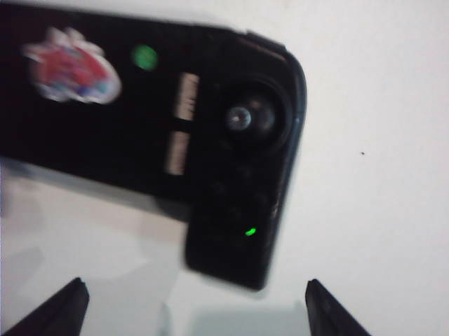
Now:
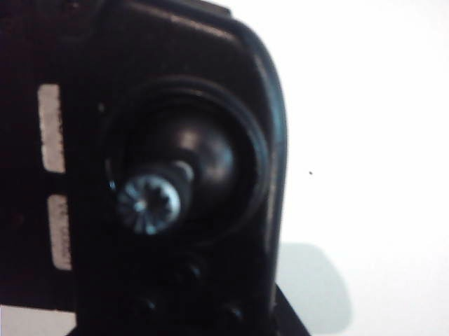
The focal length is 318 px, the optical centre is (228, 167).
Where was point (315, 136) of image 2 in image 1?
[362, 125]
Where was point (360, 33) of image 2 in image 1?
[402, 63]
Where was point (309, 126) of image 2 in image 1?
[359, 118]
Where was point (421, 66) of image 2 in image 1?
[440, 89]
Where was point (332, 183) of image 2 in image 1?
[369, 160]
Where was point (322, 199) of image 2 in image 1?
[360, 171]
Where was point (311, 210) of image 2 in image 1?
[351, 177]
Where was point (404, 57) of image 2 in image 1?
[429, 82]
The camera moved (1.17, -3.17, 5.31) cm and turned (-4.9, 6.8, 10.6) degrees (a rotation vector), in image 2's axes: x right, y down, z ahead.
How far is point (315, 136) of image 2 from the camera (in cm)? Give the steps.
Match in image 1: (362, 125)
Lens distortion: small
Corrected for the turn = (362, 125) rotated by (4.9, -6.8, -10.6) degrees = (310, 79)
Shift in y = 79 - 136 = -57 px
Pixels from centre = 79 - 167 = -88 px
Depth = (focal length × move down - pixels from centre × move ahead) / shift = (318 × (-3.17) - (-88) × 5.31) / (-57) = (-1008.06 - (-467.28)) / (-57) = -540.78 / (-57) = 9.5 cm
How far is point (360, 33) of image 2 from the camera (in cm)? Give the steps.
Match in image 1: (402, 63)
Lens distortion: small
Corrected for the turn = (402, 63) rotated by (4.9, -6.8, -10.6) degrees = (337, 12)
Shift in x = 337 - 360 = -23 px
Pixels from centre = 337 - 228 = 109 px
Depth = (focal length × move right - pixels from centre × move ahead) / shift = (318 × 1.17 - 109 × 5.31) / (-23) = (372.06 - 578.79) / (-23) = -206.73 / (-23) = 9.0 cm
